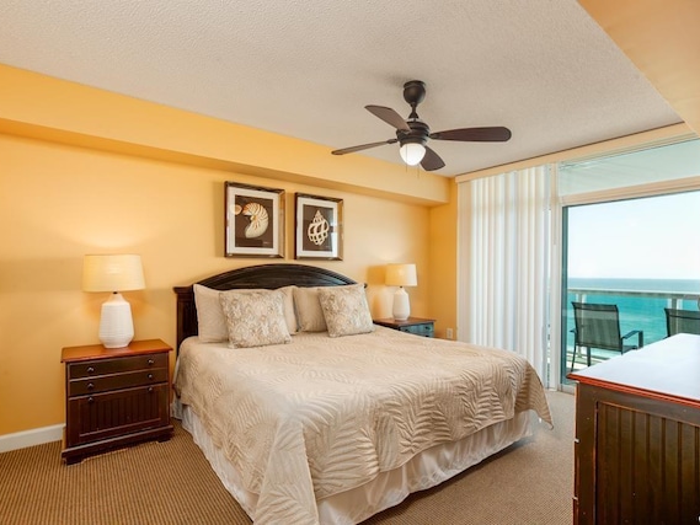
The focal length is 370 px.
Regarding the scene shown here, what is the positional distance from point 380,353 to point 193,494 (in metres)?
1.44

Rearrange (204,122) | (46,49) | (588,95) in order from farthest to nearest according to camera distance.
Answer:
(204,122) > (588,95) > (46,49)

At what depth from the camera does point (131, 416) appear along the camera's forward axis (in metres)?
2.70

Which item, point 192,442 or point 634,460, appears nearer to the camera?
point 634,460

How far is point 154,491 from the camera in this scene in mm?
2192

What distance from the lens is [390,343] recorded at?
123 inches

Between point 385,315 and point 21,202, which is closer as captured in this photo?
point 21,202

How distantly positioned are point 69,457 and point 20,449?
0.57m

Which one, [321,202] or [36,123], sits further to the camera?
[321,202]

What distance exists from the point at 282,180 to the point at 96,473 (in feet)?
9.30

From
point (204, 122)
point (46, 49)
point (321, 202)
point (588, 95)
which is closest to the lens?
point (46, 49)

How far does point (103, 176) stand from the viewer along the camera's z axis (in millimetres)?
3049

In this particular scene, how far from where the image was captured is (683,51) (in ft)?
4.51

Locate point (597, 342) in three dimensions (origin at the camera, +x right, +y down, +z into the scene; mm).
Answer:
(2609, 843, 3890)

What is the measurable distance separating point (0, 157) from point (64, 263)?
2.73ft

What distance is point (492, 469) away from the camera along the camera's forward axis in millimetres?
2445

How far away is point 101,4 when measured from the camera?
1.89 metres

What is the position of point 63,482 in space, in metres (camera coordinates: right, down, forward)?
(-1.73, 1.33, 2.27)

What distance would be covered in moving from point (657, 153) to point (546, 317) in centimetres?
189

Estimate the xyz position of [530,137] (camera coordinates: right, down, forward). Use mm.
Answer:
(1737, -1204, 3550)

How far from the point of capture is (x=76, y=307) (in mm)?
2936

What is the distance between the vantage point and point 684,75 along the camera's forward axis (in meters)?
1.55

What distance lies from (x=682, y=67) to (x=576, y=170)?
2.74 m
